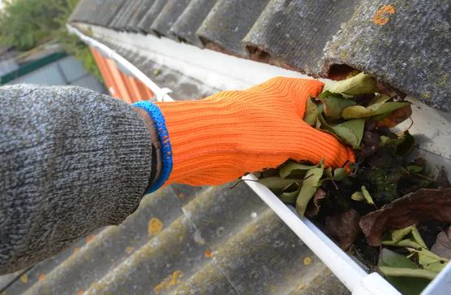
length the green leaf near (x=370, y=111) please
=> 2.8 inches
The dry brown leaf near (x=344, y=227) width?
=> 1.3 inches
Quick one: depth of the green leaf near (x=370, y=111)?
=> 23.8 inches
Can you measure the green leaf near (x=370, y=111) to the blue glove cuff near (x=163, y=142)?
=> 8.4 inches
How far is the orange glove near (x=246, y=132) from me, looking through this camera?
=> 24.1 inches
